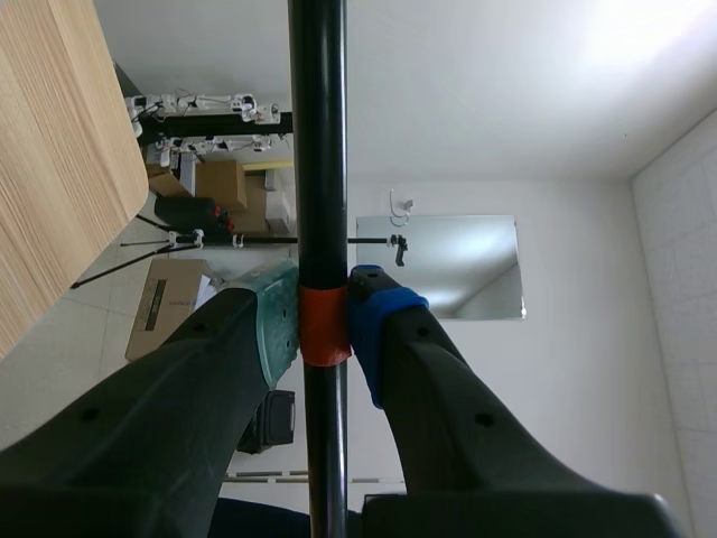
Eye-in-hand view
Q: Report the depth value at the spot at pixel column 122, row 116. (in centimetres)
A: 50.7
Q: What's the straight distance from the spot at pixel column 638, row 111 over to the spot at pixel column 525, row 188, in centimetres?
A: 71.8
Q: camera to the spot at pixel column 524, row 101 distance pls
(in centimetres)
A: 180.2
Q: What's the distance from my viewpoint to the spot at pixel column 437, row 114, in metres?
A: 1.905
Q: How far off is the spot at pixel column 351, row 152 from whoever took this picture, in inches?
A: 87.4
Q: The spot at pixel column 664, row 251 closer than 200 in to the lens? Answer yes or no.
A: Yes.
